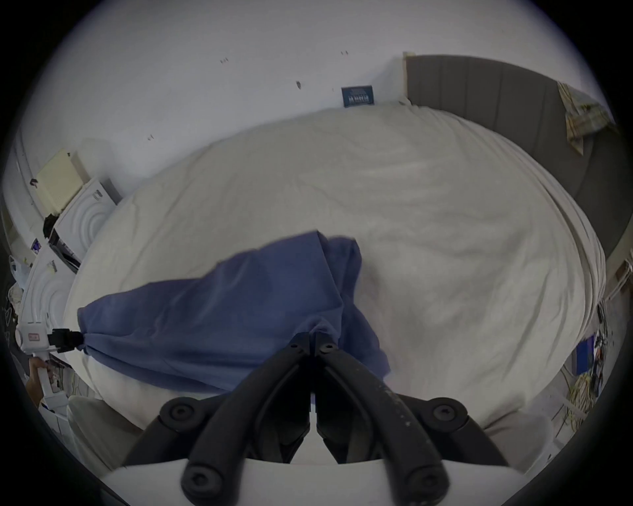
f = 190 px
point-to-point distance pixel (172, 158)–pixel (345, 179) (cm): 124.3
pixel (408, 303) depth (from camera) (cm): 16.2
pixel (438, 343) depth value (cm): 13.2
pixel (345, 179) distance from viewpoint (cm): 29.8
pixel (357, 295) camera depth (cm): 17.9
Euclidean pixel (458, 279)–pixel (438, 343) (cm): 7.3
